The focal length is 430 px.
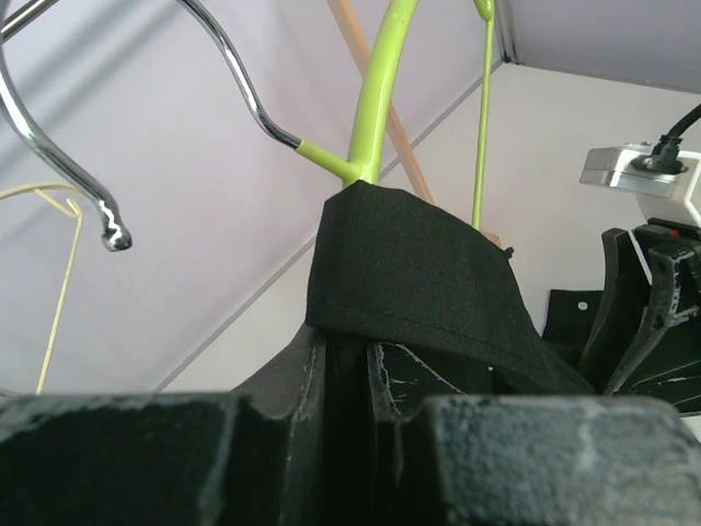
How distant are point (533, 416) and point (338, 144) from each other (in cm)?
85.6

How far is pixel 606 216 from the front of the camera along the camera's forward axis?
2.101 feet

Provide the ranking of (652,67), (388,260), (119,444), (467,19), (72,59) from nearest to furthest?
(119,444) → (388,260) → (72,59) → (652,67) → (467,19)

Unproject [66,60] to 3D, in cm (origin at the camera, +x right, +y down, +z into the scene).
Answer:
(-37.0, -26.1, 54.2)

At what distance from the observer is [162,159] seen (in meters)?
0.667

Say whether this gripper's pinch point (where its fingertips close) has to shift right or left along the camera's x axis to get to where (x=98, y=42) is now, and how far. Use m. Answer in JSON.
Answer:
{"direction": "left", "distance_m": 0.333}

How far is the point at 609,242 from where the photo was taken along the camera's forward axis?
291 millimetres

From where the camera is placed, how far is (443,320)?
112 mm

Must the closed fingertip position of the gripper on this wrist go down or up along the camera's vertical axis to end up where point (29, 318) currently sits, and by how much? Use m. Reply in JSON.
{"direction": "down", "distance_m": 0.067}

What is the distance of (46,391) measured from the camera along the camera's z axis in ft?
2.412

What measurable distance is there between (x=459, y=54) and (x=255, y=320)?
28.06 inches

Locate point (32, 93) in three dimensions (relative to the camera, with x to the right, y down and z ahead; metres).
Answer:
(-0.410, -0.217, 0.538)

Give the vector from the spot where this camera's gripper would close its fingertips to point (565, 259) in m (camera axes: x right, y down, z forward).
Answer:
(0.317, -0.026, 0.480)

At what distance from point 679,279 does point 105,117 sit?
0.678 m

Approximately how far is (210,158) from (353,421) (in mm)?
694

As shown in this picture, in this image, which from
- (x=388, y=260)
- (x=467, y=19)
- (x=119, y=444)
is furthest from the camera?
(x=467, y=19)

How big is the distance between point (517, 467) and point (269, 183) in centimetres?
80.5

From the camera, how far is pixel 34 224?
60.5 centimetres

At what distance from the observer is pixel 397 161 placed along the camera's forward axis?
0.926m

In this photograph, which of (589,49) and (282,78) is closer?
(282,78)

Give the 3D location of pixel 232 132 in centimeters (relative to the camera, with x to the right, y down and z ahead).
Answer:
(-20.3, -22.1, 71.2)

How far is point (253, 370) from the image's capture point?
30.19 inches

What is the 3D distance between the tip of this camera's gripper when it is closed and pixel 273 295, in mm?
728

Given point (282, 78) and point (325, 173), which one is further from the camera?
point (325, 173)

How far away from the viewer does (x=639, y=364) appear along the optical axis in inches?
9.99

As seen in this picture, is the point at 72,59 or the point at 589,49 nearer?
the point at 72,59

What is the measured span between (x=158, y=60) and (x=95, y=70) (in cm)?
8.2
